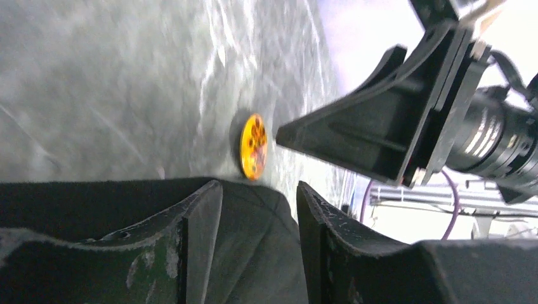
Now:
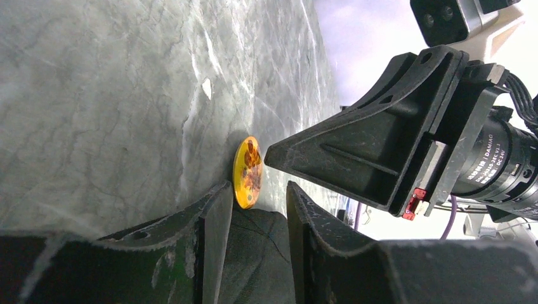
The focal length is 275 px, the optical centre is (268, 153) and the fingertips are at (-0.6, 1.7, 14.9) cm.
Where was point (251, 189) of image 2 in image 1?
[256, 161]
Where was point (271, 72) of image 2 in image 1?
[277, 56]
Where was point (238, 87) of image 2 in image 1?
[248, 62]
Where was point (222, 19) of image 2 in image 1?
[235, 0]
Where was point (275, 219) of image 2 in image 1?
[280, 199]
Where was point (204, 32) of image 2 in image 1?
[220, 7]
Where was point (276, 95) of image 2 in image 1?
[282, 77]
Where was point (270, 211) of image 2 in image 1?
[275, 190]
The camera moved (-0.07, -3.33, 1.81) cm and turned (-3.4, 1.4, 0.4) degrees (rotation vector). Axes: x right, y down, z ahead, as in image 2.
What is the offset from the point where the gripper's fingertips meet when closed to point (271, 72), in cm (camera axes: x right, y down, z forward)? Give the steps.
Match in image 1: (277, 56)
Lens distortion: small
Without the rotation = (277, 56) rotated by (3.4, -1.4, -0.4) degrees = (270, 37)
Parallax in y = 37 - 72 = -35 px
Pixels from centre = 37 - 153 = -116 px
Depth = (focal length × move down - pixels from centre × move ahead) / parallax = (275 × (-3.33) - (-116) × 1.81) / (-35) = (-915.75 - (-209.96)) / (-35) = -705.79 / (-35) = 20.2 cm
Right of the camera = (x - centre x) × depth / focal length = (271 - 268) × 20.2 / 275 = 0.2 cm
Down from the camera = (y - centre y) × depth / focal length = (72 - 153) × 20.2 / 275 = -5.9 cm
Offset = (right, down, depth) - fingertips = (0.2, -5.9, 20.2) - (-0.6, 1.7, 14.9) = (0.8, -7.6, 5.3) cm
Between the fingers? no
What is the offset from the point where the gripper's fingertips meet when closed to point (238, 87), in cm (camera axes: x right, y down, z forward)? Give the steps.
Match in image 1: (248, 62)
Lens distortion: small
Without the rotation = (248, 62) rotated by (3.4, -1.4, -0.4) degrees = (240, 43)
Parallax in y = 43 - 87 = -44 px
Pixels from centre = 43 - 153 = -110 px
Depth = (focal length × move down - pixels from centre × move ahead) / parallax = (275 × (-3.33) - (-110) × 1.81) / (-44) = (-915.75 - (-199.1)) / (-44) = -716.65 / (-44) = 16.3 cm
Right of the camera = (x - centre x) × depth / focal length = (238 - 268) × 16.3 / 275 = -1.8 cm
Down from the camera = (y - centre y) × depth / focal length = (87 - 153) × 16.3 / 275 = -3.9 cm
Offset = (right, down, depth) - fingertips = (-1.8, -3.9, 16.3) - (-0.6, 1.7, 14.9) = (-1.2, -5.6, 1.4) cm
Between the fingers? no
